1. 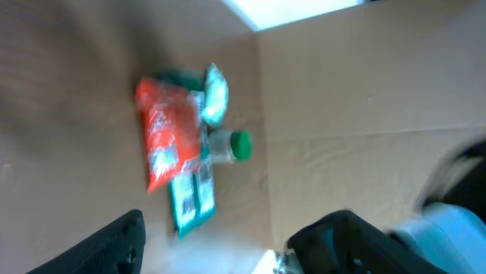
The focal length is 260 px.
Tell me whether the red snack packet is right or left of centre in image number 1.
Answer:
Left
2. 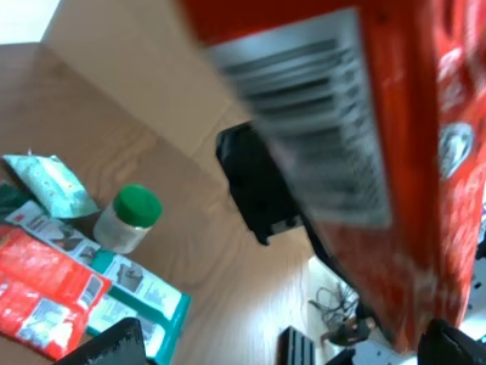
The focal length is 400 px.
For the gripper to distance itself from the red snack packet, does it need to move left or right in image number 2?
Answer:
Right
